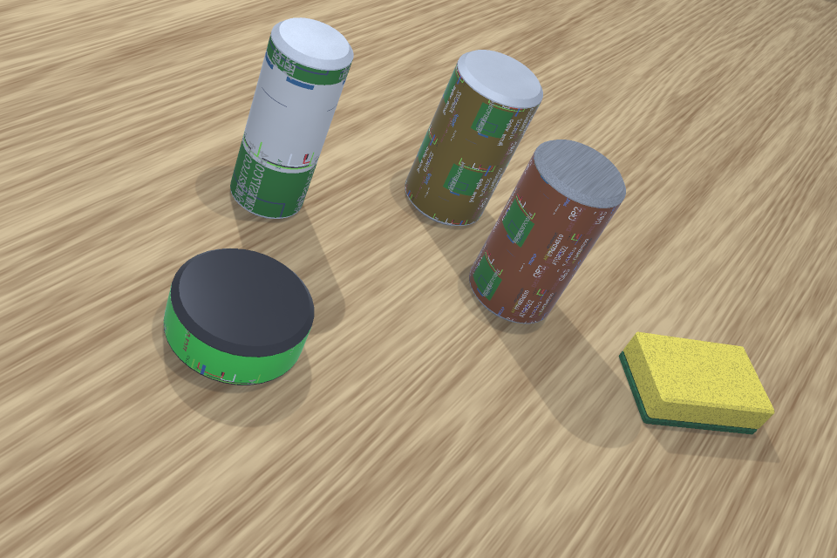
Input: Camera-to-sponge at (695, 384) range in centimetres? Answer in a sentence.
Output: By my estimate, the sponge at (695, 384) is 62.9 centimetres from the camera.
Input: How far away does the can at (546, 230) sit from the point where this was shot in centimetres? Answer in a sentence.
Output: In this image, the depth of the can at (546, 230) is roughly 59.2 centimetres.
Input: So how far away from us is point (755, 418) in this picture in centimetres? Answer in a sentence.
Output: The distance from the camera to point (755, 418) is 64.0 centimetres.
